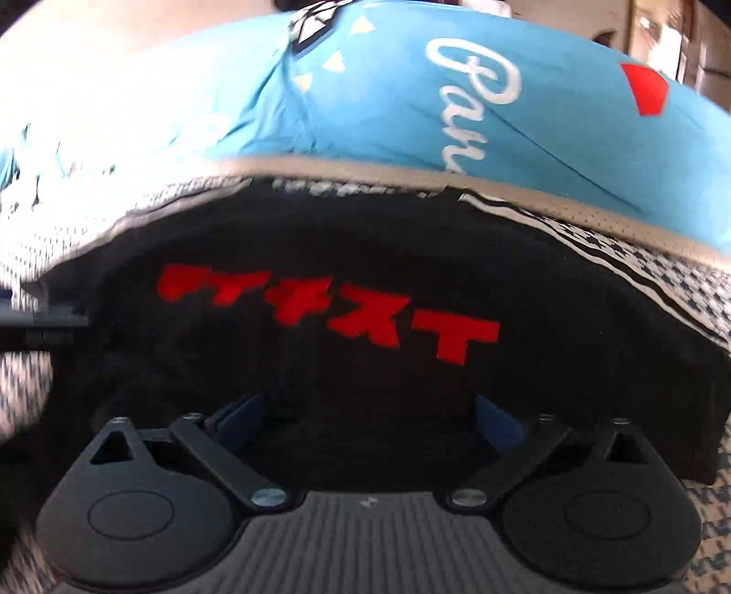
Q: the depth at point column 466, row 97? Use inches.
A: The camera is 9.8 in from point column 466, row 97.
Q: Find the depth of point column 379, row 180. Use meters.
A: About 0.269 m.
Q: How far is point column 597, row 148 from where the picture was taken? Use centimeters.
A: Depth: 23.4 cm.
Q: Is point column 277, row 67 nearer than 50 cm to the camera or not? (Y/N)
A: Y.
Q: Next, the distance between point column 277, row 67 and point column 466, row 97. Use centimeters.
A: It's about 19.0 cm.
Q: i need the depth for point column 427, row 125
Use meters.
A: The depth is 0.273 m.
